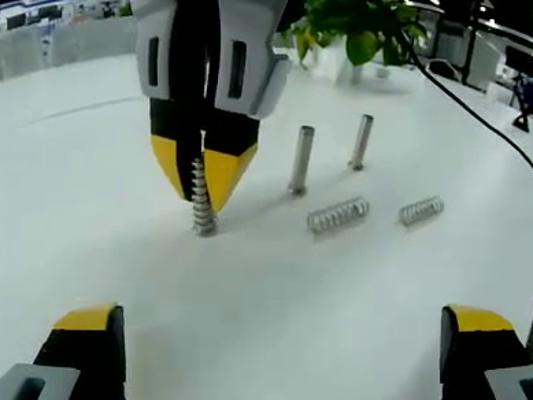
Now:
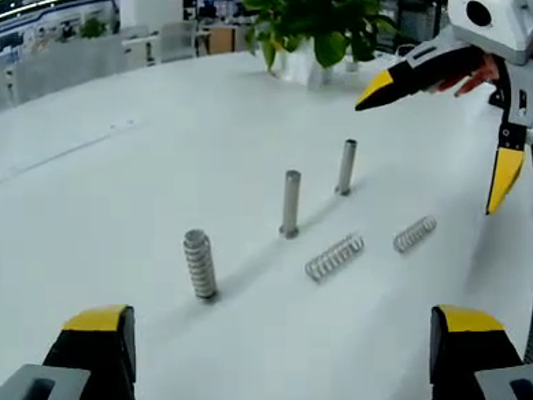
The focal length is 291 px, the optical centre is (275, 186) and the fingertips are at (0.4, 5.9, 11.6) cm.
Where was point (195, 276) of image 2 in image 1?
[198, 206]
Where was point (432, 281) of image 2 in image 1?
[435, 258]
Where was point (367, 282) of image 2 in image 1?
[369, 246]
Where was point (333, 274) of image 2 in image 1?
[335, 232]
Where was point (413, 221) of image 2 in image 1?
[421, 198]
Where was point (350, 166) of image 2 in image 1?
[364, 141]
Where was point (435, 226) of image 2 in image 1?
[442, 208]
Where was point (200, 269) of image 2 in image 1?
[204, 199]
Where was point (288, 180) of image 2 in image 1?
[301, 134]
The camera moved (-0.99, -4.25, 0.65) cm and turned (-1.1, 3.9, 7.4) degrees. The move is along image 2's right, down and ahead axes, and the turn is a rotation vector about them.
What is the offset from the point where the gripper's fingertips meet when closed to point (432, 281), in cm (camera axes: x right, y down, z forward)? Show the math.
Same point in image 1: (435, 258)
Lens distortion: too large to triangulate
Depth by eye: about 20.3 cm
Right of the camera: about 12.7 cm
Down from the camera: about 7.8 cm
Offset = (right, down, depth) - fingertips = (12.7, 7.8, 20.3) - (0.4, 5.9, 11.6) = (12.3, 1.9, 8.7) cm
Between the fingers? no
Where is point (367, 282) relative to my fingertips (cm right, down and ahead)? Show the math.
Same point in image 1: (369, 246)
Lens distortion: too large to triangulate
Depth by eye: about 20.5 cm
Right of the camera: about 7.0 cm
Down from the camera: about 7.4 cm
Offset = (right, down, depth) - fingertips = (7.0, 7.4, 20.5) - (0.4, 5.9, 11.6) = (6.6, 1.5, 8.9) cm
Between the fingers? no
